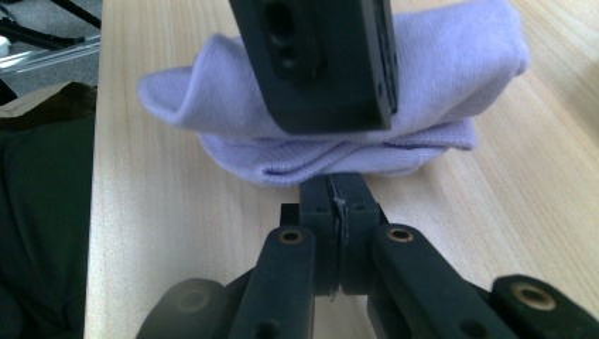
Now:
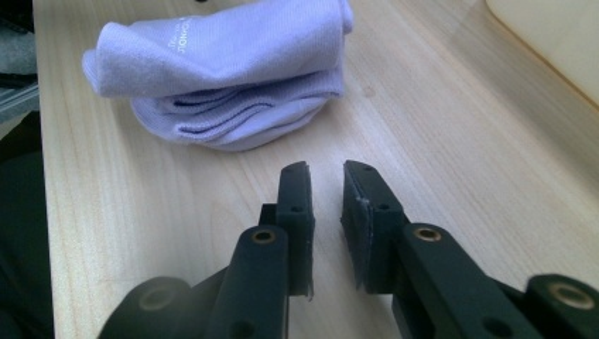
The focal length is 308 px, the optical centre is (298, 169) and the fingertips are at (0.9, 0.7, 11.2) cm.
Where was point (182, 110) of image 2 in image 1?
[263, 144]
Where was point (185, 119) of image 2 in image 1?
[264, 154]
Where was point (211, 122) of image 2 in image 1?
[294, 161]
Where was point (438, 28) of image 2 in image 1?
[557, 86]
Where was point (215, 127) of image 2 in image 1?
[300, 169]
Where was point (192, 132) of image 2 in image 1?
[275, 173]
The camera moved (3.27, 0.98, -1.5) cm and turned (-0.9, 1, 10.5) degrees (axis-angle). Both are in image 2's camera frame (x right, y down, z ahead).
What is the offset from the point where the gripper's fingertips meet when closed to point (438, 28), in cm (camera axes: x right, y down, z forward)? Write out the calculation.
Same point in image 1: (557, 86)
Lens distortion: small
Corrected for the turn = (557, 86) rotated by (0.9, -1, -10.5) degrees = (530, 37)
Disparity in x = 530 - 438 = 92 px
Pixels from centre = 530 - 298 = 232 px
Depth = (focal length · move right - pixels from centre · move ahead) / disparity = (308 · 3.27 - 232 · (-1.5)) / 92 = (1007.16 - (-348)) / 92 = 1355.16 / 92 = 14.7 cm
Right of the camera = (x - centre x) · depth / focal length = (438 - 298) · 14.7 / 308 = 6.7 cm
Down from the camera = (y - centre y) · depth / focal length = (28 - 169) · 14.7 / 308 = -6.7 cm
From the fingertips = (right, down, depth) - fingertips = (6.7, -6.7, 14.7) - (0.9, 0.7, 11.2) = (5.8, -7.4, 3.5) cm
Between the fingers? no
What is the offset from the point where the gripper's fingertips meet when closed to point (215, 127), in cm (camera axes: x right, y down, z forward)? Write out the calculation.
Same point in image 1: (300, 169)
Lens distortion: small
Corrected for the turn = (300, 169) rotated by (0.9, -1, -10.5) degrees = (294, 164)
Disparity in x = 294 - 215 = 79 px
Pixels from centre = 294 - 298 = -4 px
Depth = (focal length · move right - pixels from centre · move ahead) / disparity = (308 · 3.27 - (-4) · (-1.5)) / 79 = (1007.16 - 6) / 79 = 1001.16 / 79 = 12.7 cm
Right of the camera = (x - centre x) · depth / focal length = (215 - 298) · 12.7 / 308 = -3.4 cm
Down from the camera = (y - centre y) · depth / focal length = (127 - 169) · 12.7 / 308 = -1.7 cm
From the fingertips = (right, down, depth) - fingertips = (-3.4, -1.7, 12.7) - (0.9, 0.7, 11.2) = (-4.3, -2.4, 1.5) cm
Between the fingers? no
